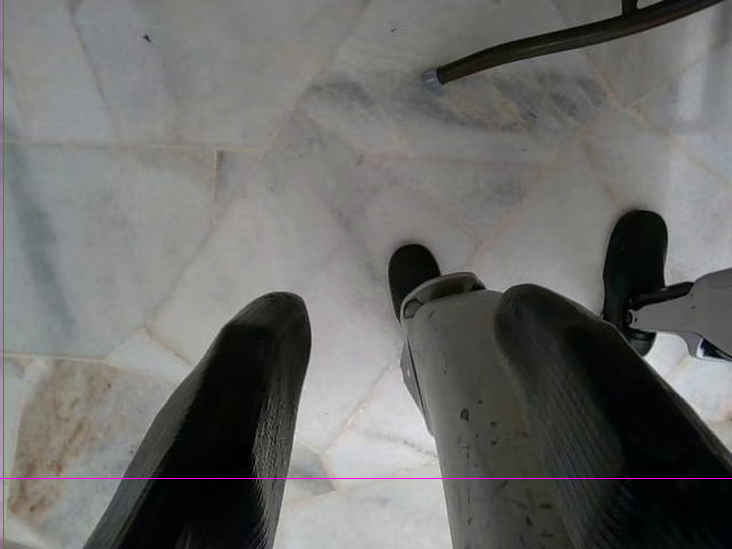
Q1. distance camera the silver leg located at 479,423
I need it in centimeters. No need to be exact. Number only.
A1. 14

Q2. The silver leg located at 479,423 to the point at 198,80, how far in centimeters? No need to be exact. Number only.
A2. 66

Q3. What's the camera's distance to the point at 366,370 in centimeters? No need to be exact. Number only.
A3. 67

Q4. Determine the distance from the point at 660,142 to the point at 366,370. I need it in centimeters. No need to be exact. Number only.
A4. 51

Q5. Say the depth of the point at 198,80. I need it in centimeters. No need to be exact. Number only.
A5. 65

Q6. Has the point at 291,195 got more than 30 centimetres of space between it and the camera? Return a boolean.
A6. true

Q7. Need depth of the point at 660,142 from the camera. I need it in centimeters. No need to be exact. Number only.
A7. 63

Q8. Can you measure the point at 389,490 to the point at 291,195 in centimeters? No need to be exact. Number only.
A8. 45

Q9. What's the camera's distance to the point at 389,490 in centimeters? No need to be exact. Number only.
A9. 69

